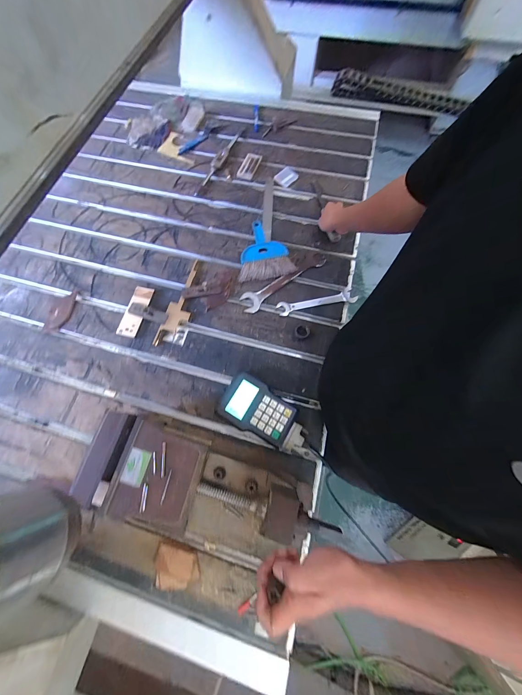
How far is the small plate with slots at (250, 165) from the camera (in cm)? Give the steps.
Edge pixels: (255, 154), (242, 180)
Physical size parallel to the image plane ≈ 9.2 cm
Apparent size = sqrt((255 - 242)^2 + (180 - 154)^2) = 29 px
Focal length ≈ 260 px
Distance from the camera = focal length * physical size / apparent size = 260 * 9.2 / 29 = 82.5 cm
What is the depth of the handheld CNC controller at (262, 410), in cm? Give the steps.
Edge pixels: (224, 390), (291, 429)
Physical size parallel to the image plane ≈ 15.8 cm
Apparent size = sqrt((291 - 224)^2 + (429 - 390)^2) = 78 px
Distance from the camera = focal length * physical size / apparent size = 260 * 15.8 / 78 = 52.7 cm
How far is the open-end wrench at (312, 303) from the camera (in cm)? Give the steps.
Edge pixels: (276, 311), (355, 295)
Physical size parallel to the image plane ≈ 19.8 cm
Apparent size = sqrt((355 - 276)^2 + (311 - 295)^2) = 81 px
Distance from the camera = focal length * physical size / apparent size = 260 * 19.8 / 81 = 63.6 cm
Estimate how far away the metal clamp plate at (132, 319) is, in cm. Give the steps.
Edge pixels: (146, 287), (124, 337)
Physical size parallel to the image plane ≈ 13.4 cm
Apparent size = sqrt((146 - 124)^2 + (337 - 287)^2) = 55 px
Distance from the camera = focal length * physical size / apparent size = 260 * 13.4 / 55 = 63.3 cm
